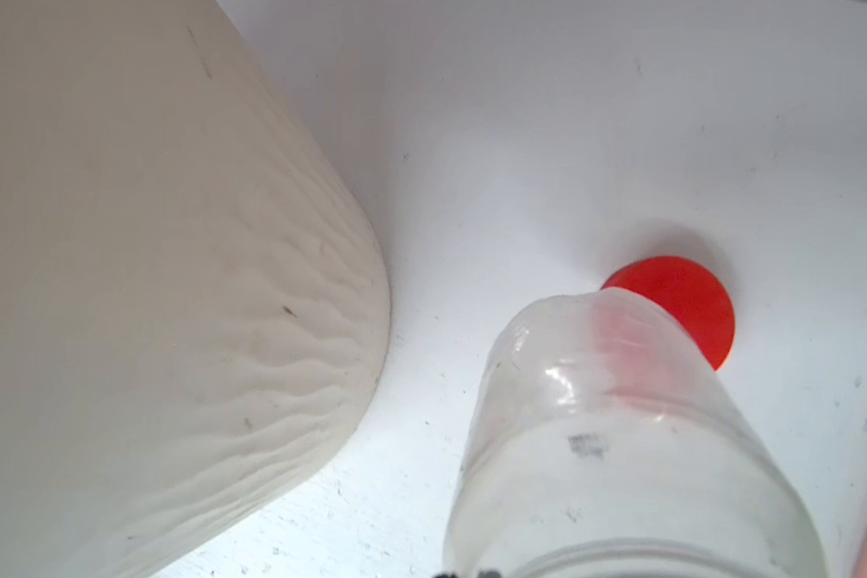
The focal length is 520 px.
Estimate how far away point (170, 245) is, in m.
0.10
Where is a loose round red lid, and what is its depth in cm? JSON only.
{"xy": [694, 310], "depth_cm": 26.8}
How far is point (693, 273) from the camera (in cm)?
27.0
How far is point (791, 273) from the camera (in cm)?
29.2
